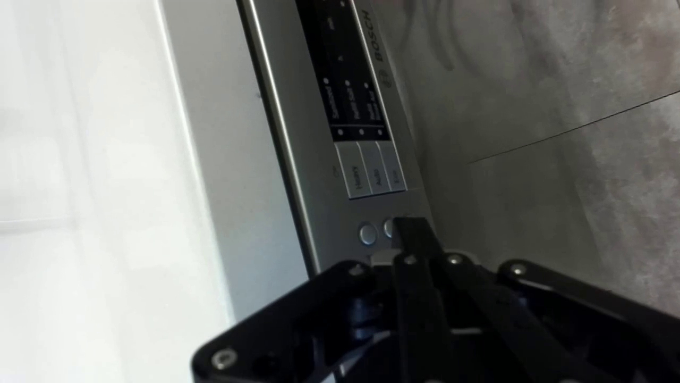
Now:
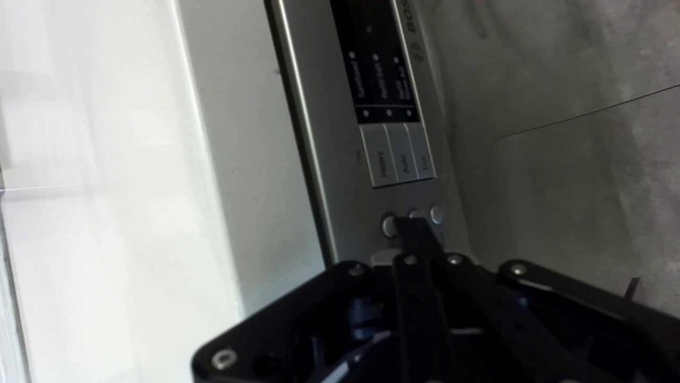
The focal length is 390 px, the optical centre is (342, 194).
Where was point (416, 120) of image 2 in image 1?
[387, 138]
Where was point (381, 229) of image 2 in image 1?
[359, 237]
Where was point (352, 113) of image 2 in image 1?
[328, 131]
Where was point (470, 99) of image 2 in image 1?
[442, 127]
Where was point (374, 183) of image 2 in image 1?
[350, 195]
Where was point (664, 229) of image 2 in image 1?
[629, 243]
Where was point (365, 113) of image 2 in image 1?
[340, 132]
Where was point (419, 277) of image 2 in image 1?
on the gripper
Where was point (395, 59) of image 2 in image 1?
[365, 85]
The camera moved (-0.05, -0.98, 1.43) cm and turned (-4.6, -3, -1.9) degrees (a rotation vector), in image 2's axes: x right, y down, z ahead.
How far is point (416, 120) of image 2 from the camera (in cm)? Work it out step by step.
In image 1: (387, 138)
Lens distortion: small
Corrected for the turn = (387, 138) rotated by (4.6, 3, 1.9) degrees = (411, 107)
Parallax in y = 107 - 120 = -13 px
Pixels from centre = 107 - 194 = -87 px
Depth = (focal length × move down - pixels from centre × move ahead) / parallax = (390 × (-0.98) - (-87) × 1.43) / (-13) = (-382.2 - (-124.41)) / (-13) = -257.79 / (-13) = 19.8 cm
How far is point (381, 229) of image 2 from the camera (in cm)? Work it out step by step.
In image 1: (359, 237)
Lens distortion: small
Corrected for the turn = (359, 237) rotated by (4.6, 3, 1.9) degrees = (378, 206)
Parallax in y = 206 - 229 = -23 px
Pixels from centre = 206 - 194 = 12 px
Depth = (focal length × move down - pixels from centre × move ahead) / parallax = (390 × (-0.98) - 12 × 1.43) / (-23) = (-382.2 - 17.16) / (-23) = -399.36 / (-23) = 17.4 cm
